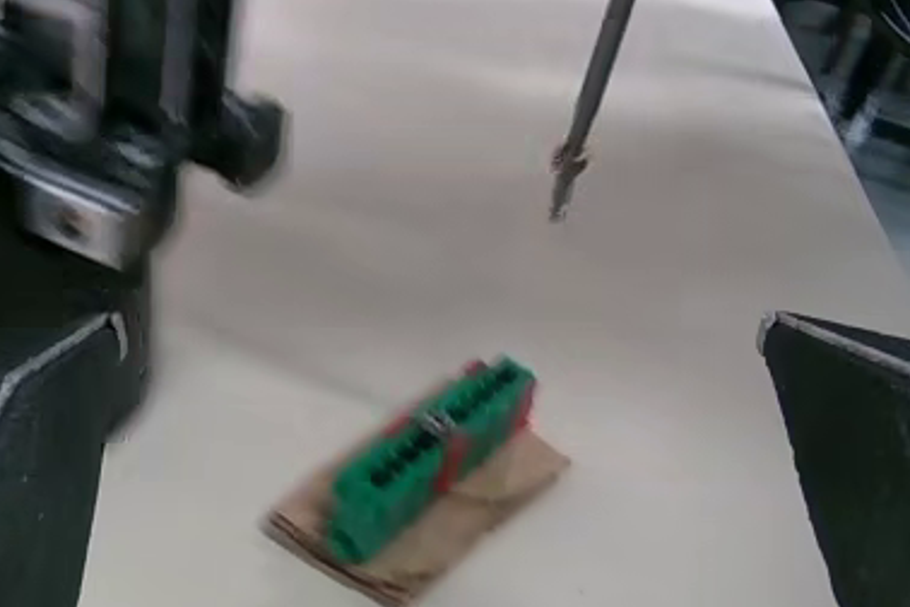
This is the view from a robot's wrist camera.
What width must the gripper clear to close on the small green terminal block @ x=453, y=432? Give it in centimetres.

About 1.5 centimetres, judging by the image.

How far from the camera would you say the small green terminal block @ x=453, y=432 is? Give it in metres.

Its depth is about 0.159 metres.

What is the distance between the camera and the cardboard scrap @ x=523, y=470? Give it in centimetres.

I'd estimate 17.4 centimetres.

